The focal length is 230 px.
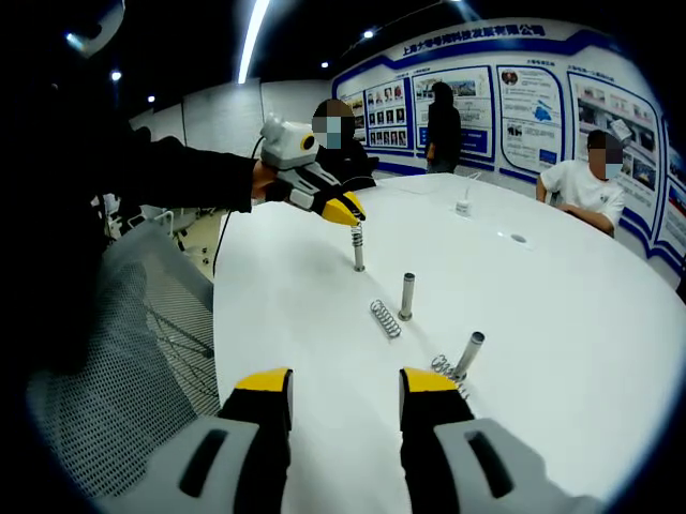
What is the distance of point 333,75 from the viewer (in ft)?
11.68

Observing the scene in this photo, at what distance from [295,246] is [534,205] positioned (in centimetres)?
90.4

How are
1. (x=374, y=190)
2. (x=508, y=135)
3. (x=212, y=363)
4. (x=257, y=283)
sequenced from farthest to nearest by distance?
(x=508, y=135) → (x=374, y=190) → (x=257, y=283) → (x=212, y=363)

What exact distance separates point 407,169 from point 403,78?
137.4cm

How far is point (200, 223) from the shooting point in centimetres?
324.1

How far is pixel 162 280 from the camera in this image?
24.0 cm

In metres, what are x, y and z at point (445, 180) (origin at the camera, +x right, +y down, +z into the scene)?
(0.464, -0.397, 0.944)

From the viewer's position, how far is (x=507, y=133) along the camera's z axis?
1.44 metres

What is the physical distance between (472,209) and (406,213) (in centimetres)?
21.2

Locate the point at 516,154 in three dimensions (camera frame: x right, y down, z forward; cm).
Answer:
(156.8, -102.0, 147.4)

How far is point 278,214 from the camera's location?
0.63 meters

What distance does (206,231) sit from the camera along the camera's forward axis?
110.26 inches

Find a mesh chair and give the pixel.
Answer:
[140, 321]

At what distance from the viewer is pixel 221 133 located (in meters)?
3.25

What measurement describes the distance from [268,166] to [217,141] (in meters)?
4.36

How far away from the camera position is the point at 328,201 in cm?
28.5

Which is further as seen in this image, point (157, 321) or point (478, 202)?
point (478, 202)

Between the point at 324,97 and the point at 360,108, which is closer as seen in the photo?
the point at 360,108
